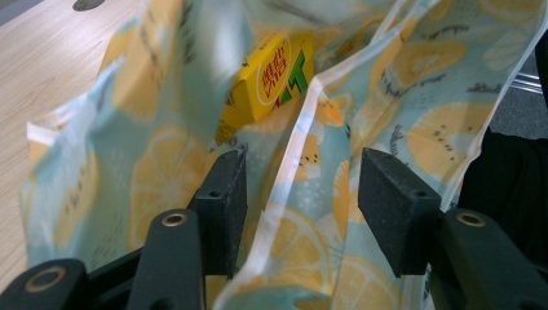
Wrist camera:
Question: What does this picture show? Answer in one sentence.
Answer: Two black gripper fingers are at an open light-blue bag printed with citrus fruit, with a yellow box with red and green markings inside it, near a wood-look surface.

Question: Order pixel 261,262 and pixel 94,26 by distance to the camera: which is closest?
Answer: Going with pixel 261,262.

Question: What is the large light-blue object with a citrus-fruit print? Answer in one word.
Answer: Bag

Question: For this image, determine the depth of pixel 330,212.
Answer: Around 11.6 centimetres.

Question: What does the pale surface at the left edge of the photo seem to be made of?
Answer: It seems to be made of light wood or a wood-look laminate.

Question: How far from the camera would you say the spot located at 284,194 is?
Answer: Close to 11.2 centimetres.

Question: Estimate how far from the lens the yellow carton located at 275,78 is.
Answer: 13.8 centimetres.

